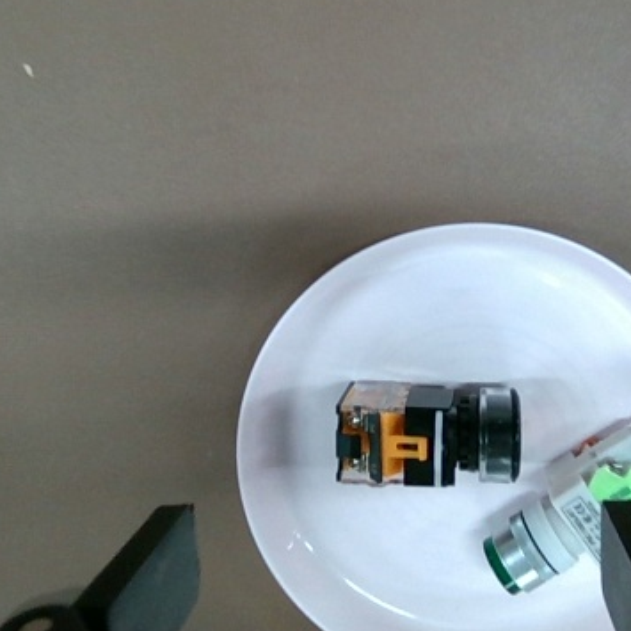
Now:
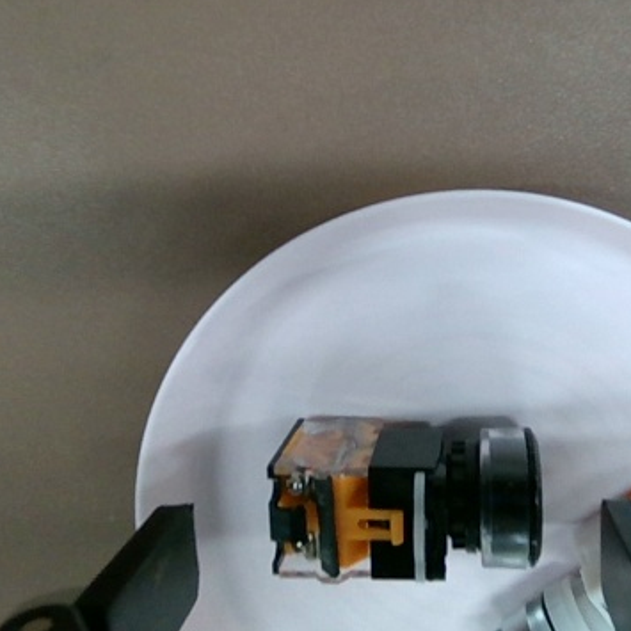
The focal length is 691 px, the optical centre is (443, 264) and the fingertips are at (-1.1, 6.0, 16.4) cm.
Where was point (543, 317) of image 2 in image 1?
[525, 312]
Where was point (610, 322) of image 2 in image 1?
[573, 317]
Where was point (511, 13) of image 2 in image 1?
[507, 102]
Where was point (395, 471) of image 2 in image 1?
[422, 410]
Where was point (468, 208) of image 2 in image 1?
[475, 236]
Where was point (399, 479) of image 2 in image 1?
[425, 415]
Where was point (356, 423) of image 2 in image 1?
[392, 385]
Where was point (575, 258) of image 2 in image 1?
[550, 273]
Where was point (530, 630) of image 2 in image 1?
[512, 533]
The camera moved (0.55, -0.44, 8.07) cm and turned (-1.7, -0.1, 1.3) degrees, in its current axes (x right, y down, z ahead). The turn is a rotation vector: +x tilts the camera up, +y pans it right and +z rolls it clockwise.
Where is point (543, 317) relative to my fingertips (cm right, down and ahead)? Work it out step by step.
In image 1: (525, 312)
Lens distortion: small
Corrected for the turn = (525, 312) rotated by (1.7, 0.1, -1.3) degrees = (527, 290)
Parallax in y = 290 - 317 = -27 px
Pixels from centre = 290 - 264 = 26 px
Depth = (focal length * move down - pixels from centre * move ahead) / parallax = (691 * (-0.44) - 26 * 8.07) / (-27) = (-304.04 - 209.82) / (-27) = -513.86 / (-27) = 19.0 cm
Right of the camera = (x - centre x) * depth / focal length = (543 - 443) * 19.0 / 691 = 2.7 cm
Down from the camera = (y - centre y) * depth / focal length = (317 - 264) * 19.0 / 691 = 1.5 cm
Offset = (right, down, depth) - fingertips = (2.7, 1.5, 19.0) - (-1.1, 6.0, 16.4) = (3.8, -4.5, 2.6) cm
Would the fingertips close on that exact spot? no
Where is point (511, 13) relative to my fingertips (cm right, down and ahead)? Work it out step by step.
In image 1: (507, 102)
Lens distortion: small
Corrected for the turn = (507, 102) rotated by (1.7, 0.1, -1.3) degrees = (505, 79)
Parallax in y = 79 - 13 = 66 px
Pixels from centre = 79 - 264 = -185 px
Depth = (focal length * move down - pixels from centre * move ahead) / parallax = (691 * (-0.44) - (-185) * 8.07) / 66 = (-304.04 - (-1492.95)) / 66 = 1188.91 / 66 = 18.0 cm
Right of the camera = (x - centre x) * depth / focal length = (511 - 443) * 18.0 / 691 = 1.8 cm
Down from the camera = (y - centre y) * depth / focal length = (13 - 264) * 18.0 / 691 = -6.5 cm
Offset = (right, down, depth) - fingertips = (1.8, -6.5, 18.0) - (-1.1, 6.0, 16.4) = (2.9, -12.5, 1.6) cm
Would the fingertips close on that exact spot? no
